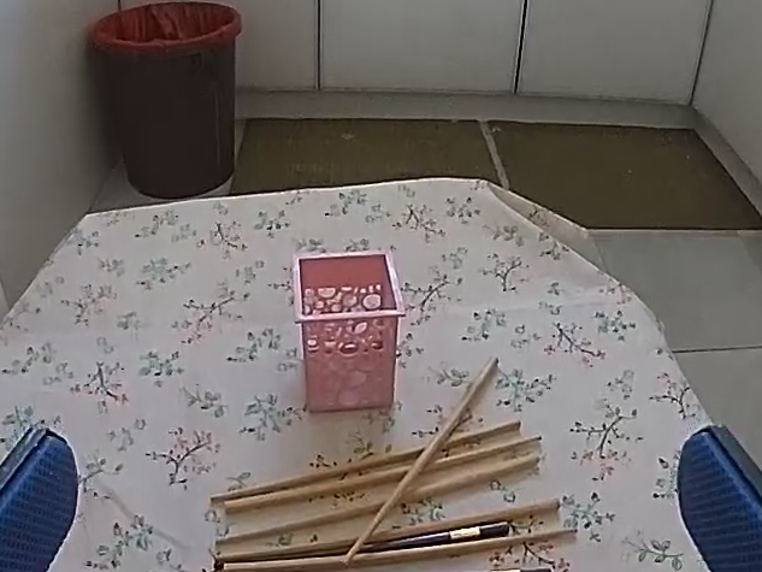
With the gripper at the image centre, which of its sides is more likely to bump the red-lined trash bin at [164, 60], left or right? Left
From the camera's own point of view, is the red-lined trash bin at [164, 60] toward its left or right? Left
